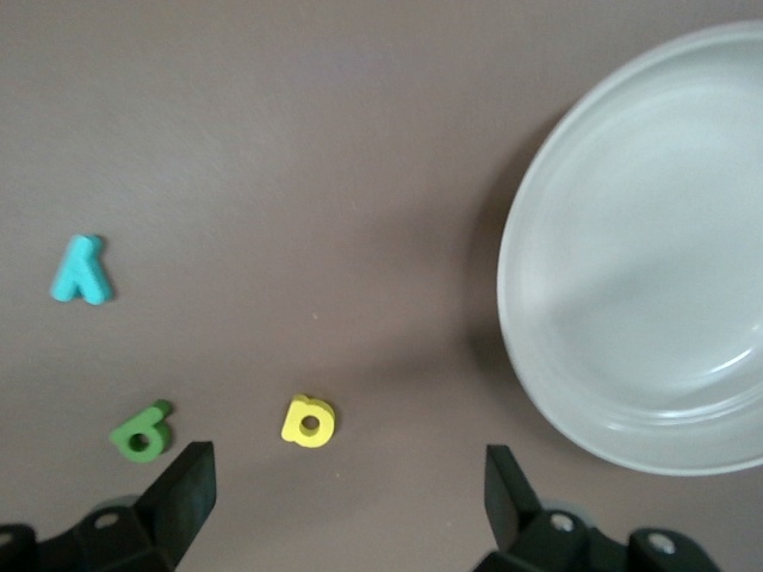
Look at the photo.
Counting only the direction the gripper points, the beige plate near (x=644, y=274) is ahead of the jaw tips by 65 millimeters.
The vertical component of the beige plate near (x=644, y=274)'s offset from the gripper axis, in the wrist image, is 59 millimeters up.
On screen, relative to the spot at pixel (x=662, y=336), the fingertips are lower.
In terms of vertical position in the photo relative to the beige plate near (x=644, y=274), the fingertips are further down.
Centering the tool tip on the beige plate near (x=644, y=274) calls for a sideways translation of 138 millimeters to the right.
